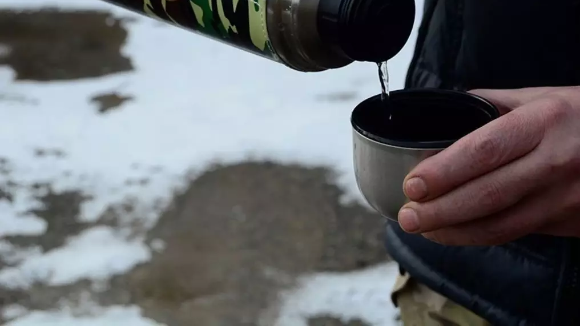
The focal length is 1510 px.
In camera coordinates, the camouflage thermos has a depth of 82.1cm.
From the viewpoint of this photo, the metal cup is 82.2cm away.
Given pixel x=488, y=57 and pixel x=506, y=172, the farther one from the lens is pixel x=488, y=57.
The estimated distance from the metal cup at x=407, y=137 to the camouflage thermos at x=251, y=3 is 11.2cm.
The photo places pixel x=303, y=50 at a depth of 81.0cm.
